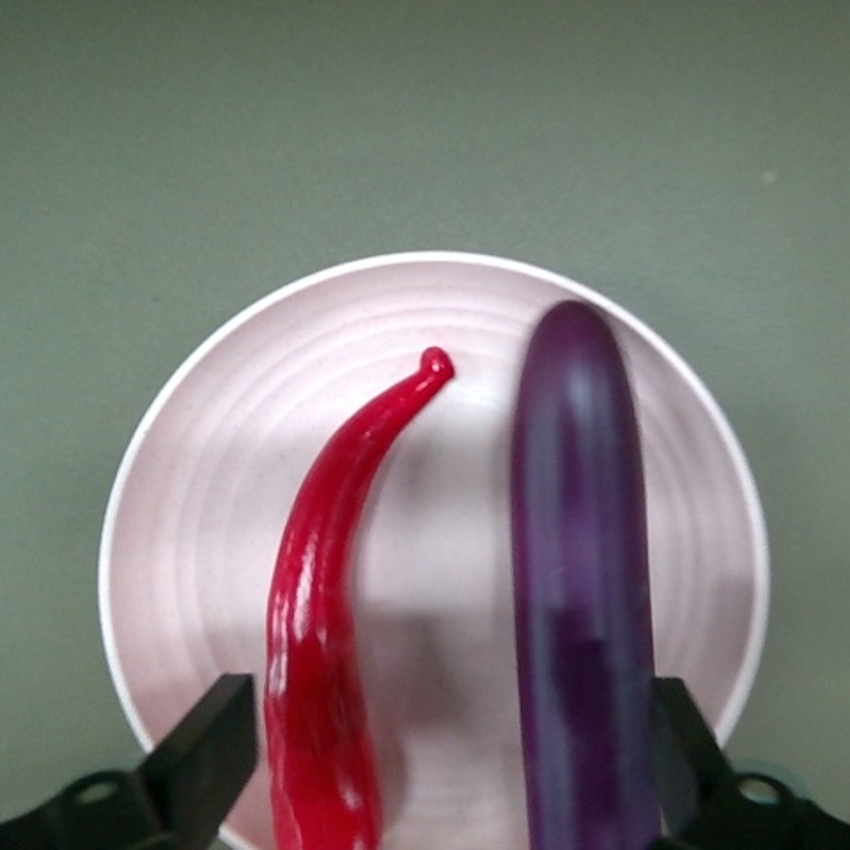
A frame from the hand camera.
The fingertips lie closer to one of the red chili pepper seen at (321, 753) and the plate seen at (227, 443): the red chili pepper.
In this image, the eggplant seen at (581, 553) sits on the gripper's right.
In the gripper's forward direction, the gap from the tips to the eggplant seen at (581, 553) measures 1.0 centimeters.
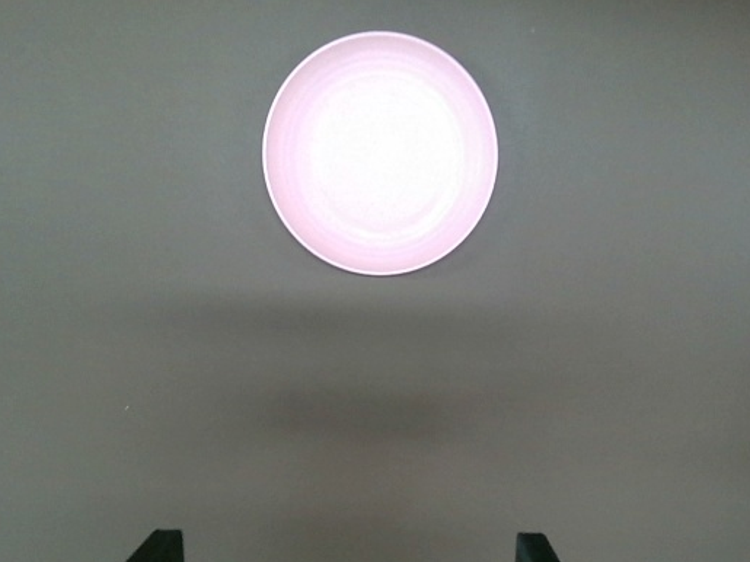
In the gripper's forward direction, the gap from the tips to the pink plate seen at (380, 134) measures 34.2 centimeters.
